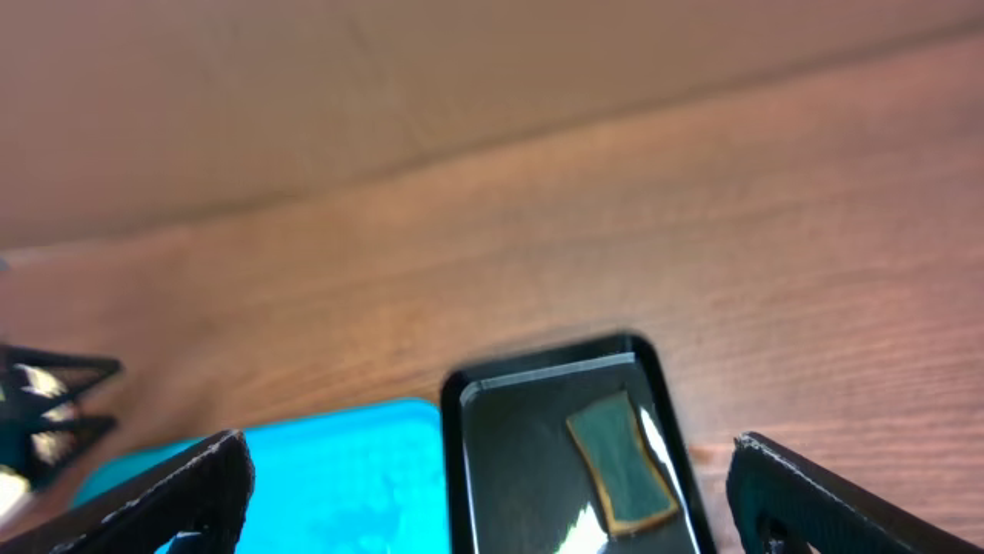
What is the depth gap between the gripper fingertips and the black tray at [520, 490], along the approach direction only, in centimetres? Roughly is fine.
around 23cm
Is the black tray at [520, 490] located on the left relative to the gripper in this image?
no
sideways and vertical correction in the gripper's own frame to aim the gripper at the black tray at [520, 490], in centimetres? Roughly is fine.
3cm to the right, 26cm down
